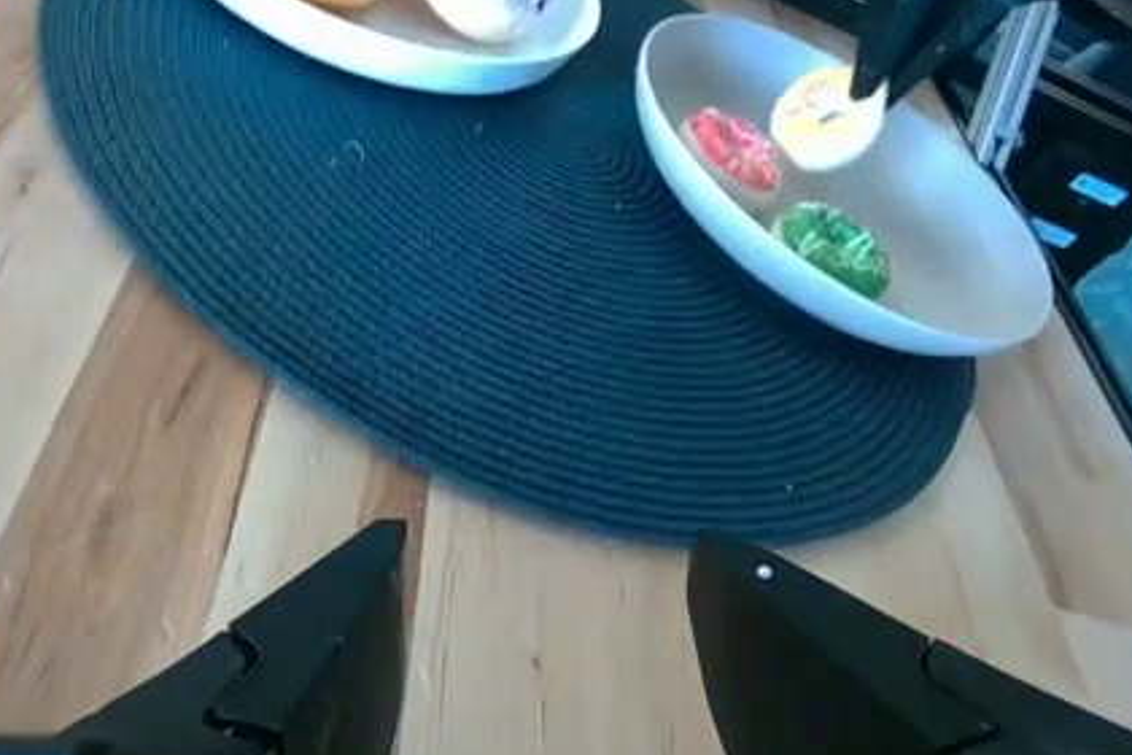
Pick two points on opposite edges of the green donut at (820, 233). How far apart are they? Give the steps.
Physical size ≈ 4.7 cm
Opposite edges: (787, 211), (888, 278)
Apparent size = √((888 - 787)² + (278 - 211)²) = 121 px
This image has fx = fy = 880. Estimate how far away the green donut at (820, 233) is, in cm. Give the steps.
Distance = focal length · physical size / apparent size = 880 · 4.7 / 121 = 34.2 cm
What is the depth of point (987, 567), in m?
0.294
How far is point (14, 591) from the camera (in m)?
0.171
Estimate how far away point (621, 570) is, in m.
0.233
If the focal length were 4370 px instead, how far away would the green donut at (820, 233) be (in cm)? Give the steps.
Distance = focal length · physical size / apparent size = 4370 · 4.7 / 121 = 169.7 cm
